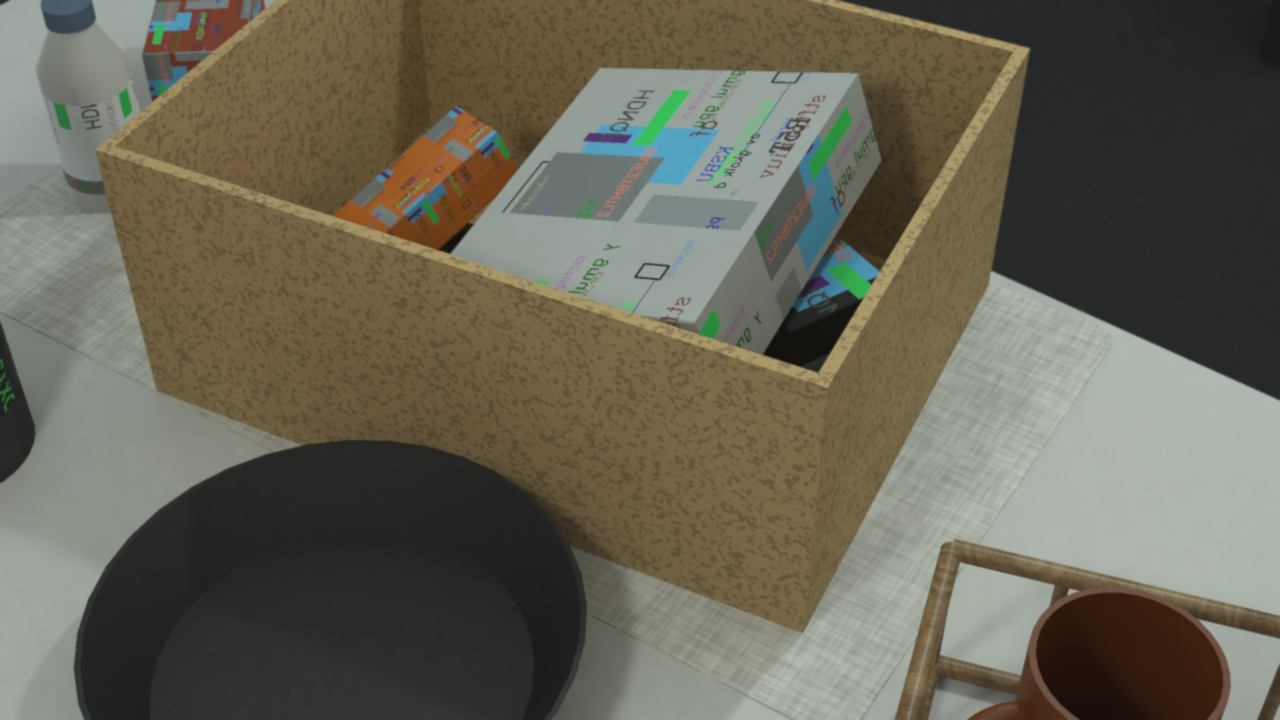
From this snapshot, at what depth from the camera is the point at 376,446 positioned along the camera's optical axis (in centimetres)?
92.3

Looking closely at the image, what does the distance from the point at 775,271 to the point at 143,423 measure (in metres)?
0.372

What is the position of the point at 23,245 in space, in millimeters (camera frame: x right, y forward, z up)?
(-388, 1113, 72)

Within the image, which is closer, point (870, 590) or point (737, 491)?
point (737, 491)

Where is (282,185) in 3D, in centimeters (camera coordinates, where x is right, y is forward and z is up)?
(-21.4, 105.8, 10.4)

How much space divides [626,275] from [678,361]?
3.67 inches

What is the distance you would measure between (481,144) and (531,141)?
0.505 ft

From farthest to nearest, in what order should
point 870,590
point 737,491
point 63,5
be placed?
point 63,5, point 870,590, point 737,491

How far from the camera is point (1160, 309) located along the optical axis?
2.332 meters

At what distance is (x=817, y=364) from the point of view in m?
0.974

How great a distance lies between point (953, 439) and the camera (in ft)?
3.236

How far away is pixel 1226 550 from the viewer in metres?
0.928

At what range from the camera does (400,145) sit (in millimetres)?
1175

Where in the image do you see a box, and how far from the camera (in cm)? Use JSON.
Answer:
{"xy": [687, 195], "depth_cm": 91.8}

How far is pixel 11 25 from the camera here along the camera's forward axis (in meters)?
1.304

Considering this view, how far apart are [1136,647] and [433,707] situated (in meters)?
0.328

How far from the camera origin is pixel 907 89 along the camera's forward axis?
39.87 inches

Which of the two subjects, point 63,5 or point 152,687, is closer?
point 152,687
